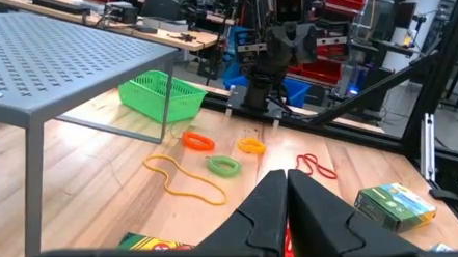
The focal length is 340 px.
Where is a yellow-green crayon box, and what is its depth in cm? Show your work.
Position in the image: (386, 202)
Endpoints: (366, 188), (420, 224)
Size in pixels = √((420 − 366)² + (224 − 188)²) = 65 px
Actual size ≈ 8.7 cm
Depth = focal length × actual size / size in pixels = 340 × 8.7 / 65 = 45.5 cm
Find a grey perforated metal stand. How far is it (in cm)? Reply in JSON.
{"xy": [18, 66], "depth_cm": 26.7}
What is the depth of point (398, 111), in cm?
390.4
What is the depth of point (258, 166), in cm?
54.9
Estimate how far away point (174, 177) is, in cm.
46.2
